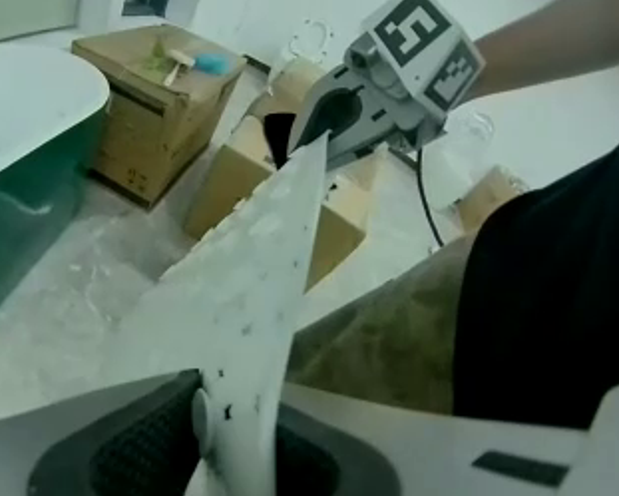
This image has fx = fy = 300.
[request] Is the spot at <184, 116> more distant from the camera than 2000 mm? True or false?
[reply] false
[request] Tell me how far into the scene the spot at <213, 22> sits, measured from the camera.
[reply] 2164 mm
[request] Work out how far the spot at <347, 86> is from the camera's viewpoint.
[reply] 283 mm
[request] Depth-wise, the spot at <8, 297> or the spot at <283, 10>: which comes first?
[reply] the spot at <8, 297>
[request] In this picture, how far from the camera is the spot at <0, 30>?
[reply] 589 mm
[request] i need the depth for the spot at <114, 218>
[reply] 1054 mm
